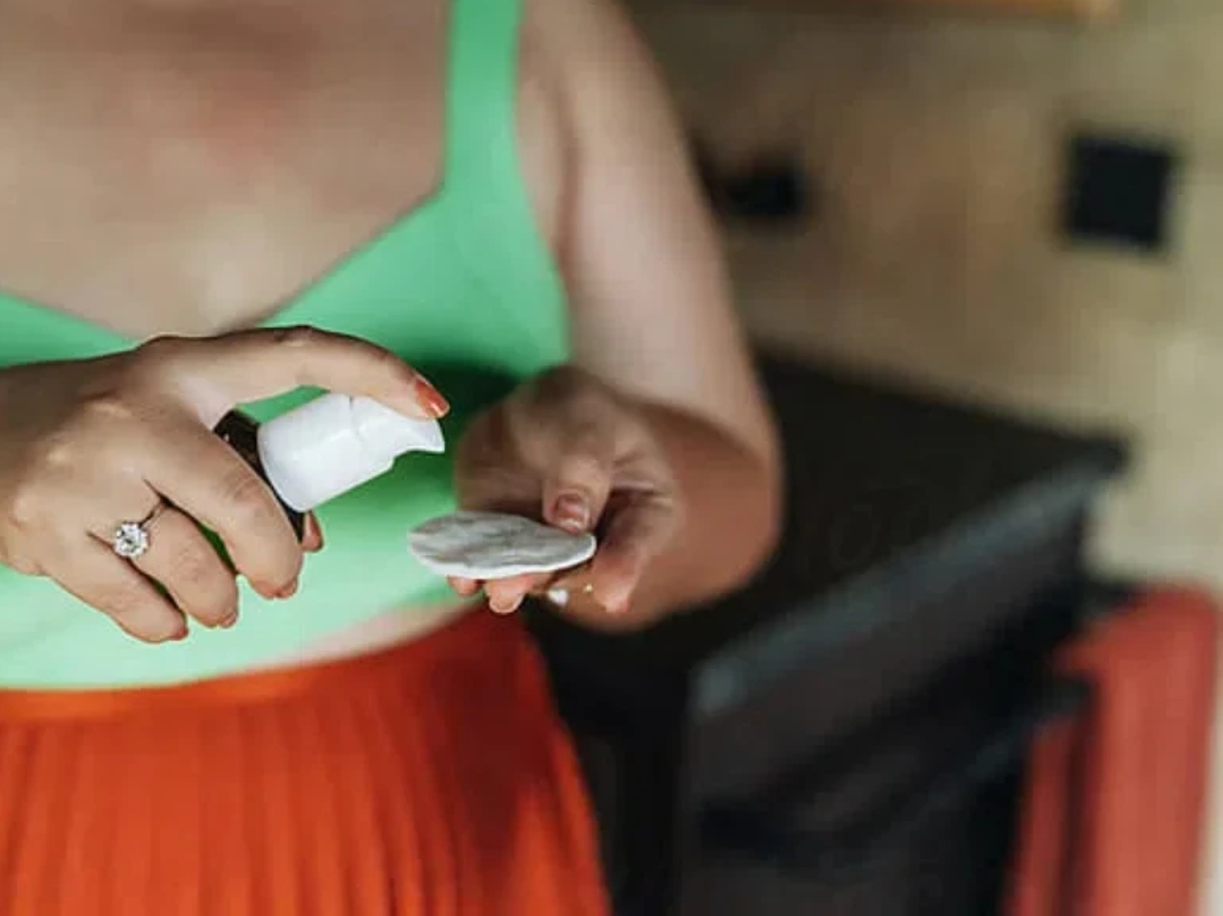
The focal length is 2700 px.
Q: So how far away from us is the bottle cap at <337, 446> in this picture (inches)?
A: 30.1
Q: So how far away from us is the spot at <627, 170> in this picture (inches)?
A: 38.1
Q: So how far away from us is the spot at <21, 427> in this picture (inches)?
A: 29.7
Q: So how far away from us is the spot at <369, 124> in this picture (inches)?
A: 35.1
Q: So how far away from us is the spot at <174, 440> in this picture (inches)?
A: 29.1
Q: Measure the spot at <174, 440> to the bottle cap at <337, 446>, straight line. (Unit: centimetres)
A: 5.1
